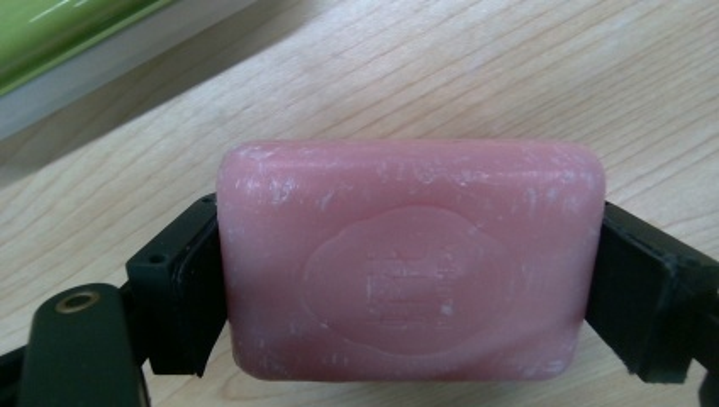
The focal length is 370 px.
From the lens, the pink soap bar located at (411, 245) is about 7.1 cm away.
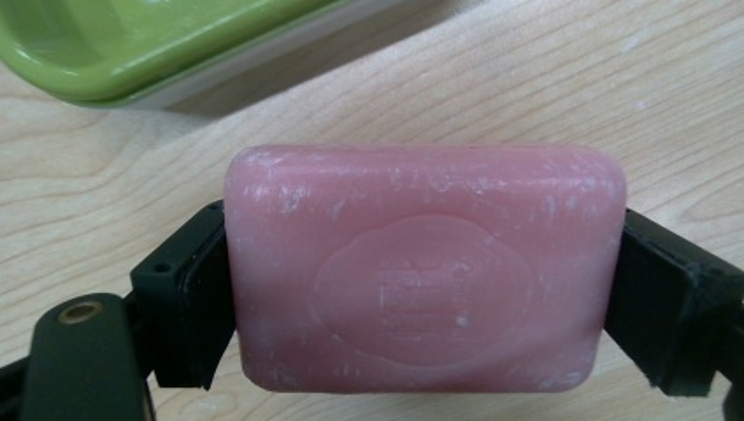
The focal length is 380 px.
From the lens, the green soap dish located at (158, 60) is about 8.6 cm away.
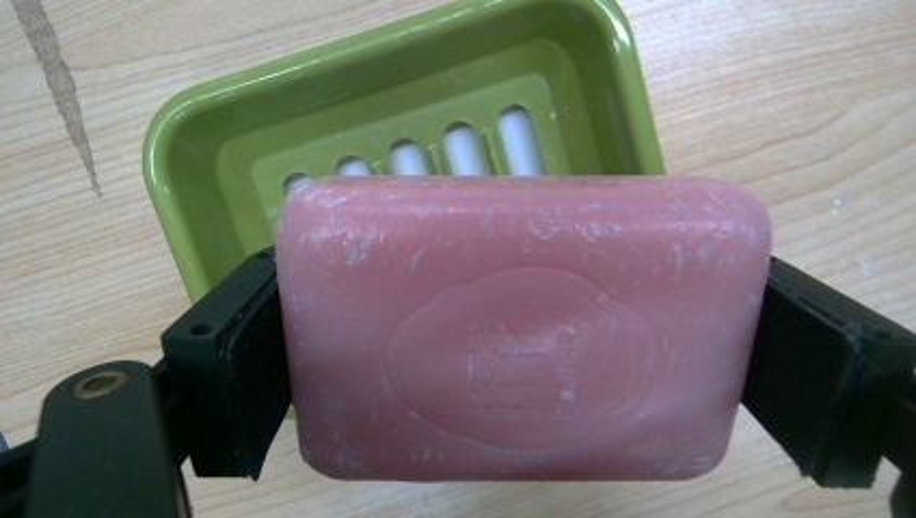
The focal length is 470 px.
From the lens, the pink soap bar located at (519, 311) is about 7.1 cm away.
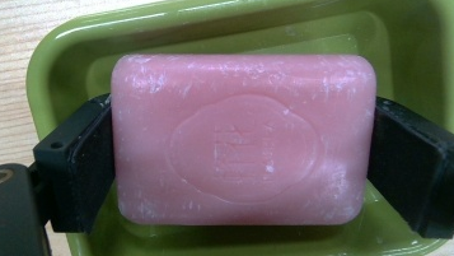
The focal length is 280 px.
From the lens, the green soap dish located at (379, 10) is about 9.2 cm away.
